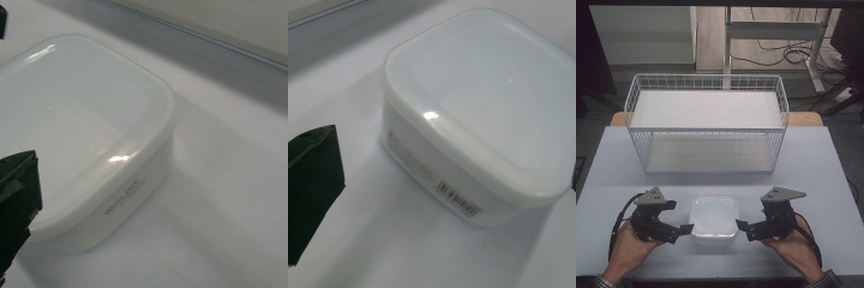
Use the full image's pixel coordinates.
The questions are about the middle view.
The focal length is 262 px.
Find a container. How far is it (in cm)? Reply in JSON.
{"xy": [492, 114], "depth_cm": 13.2}
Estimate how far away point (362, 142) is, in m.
0.18
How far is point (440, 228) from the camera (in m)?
0.16
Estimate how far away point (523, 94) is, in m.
0.15
